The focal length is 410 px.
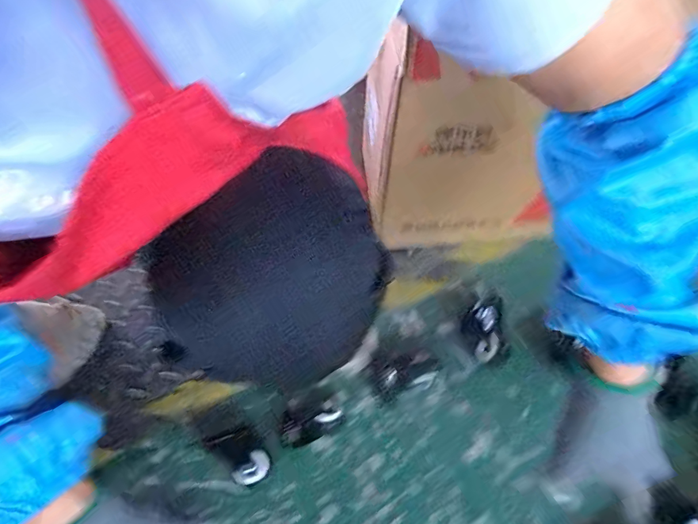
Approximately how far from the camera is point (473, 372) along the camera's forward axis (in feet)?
1.795

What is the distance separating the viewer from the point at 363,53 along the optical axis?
0.487 ft

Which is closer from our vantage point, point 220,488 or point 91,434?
point 91,434

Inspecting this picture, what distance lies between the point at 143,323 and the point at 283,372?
0.223m

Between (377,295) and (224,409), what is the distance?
10.02 inches

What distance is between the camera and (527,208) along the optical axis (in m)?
0.574

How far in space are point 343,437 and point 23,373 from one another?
1.149 ft

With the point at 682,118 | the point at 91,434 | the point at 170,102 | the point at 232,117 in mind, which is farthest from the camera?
the point at 91,434

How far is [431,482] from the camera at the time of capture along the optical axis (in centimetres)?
47.7

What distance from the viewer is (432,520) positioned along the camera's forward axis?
45.4cm

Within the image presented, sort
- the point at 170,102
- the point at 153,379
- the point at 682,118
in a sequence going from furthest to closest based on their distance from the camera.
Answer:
1. the point at 153,379
2. the point at 682,118
3. the point at 170,102

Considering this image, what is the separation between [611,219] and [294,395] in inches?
16.42

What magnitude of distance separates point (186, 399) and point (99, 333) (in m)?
0.159

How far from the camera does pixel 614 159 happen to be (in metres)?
0.230

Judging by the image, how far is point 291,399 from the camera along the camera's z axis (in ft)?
1.733

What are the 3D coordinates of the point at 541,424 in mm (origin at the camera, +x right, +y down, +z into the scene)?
(241, 205, 508)

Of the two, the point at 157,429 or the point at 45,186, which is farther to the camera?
the point at 157,429

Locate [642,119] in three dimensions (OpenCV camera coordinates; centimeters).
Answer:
(15.5, -7.5, 22.0)

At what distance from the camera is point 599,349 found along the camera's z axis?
0.280 m

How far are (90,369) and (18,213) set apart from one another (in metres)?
0.441

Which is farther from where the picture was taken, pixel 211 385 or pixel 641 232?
pixel 211 385

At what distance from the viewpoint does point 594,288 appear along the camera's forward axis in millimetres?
270

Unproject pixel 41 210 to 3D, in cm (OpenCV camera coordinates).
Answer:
(-13.1, -2.2, 17.3)
